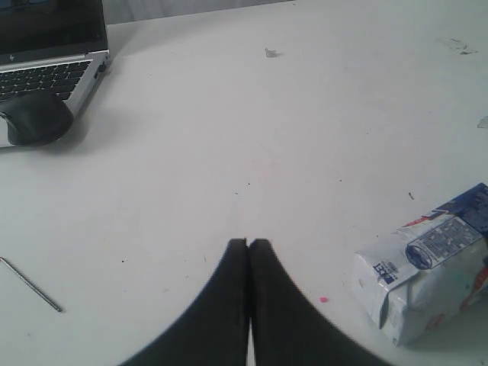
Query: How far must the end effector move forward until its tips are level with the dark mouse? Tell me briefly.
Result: Approximately 286 mm.
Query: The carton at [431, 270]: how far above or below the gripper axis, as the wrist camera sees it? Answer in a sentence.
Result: The carton is 43 mm down.
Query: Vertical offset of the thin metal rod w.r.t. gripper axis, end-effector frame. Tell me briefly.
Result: Roughly 111 mm down.
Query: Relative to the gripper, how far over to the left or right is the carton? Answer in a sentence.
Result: It's 93 mm right.
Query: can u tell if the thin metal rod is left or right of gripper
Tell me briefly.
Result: Left.
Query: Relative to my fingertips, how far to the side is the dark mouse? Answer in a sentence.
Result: My estimate is 219 mm left.
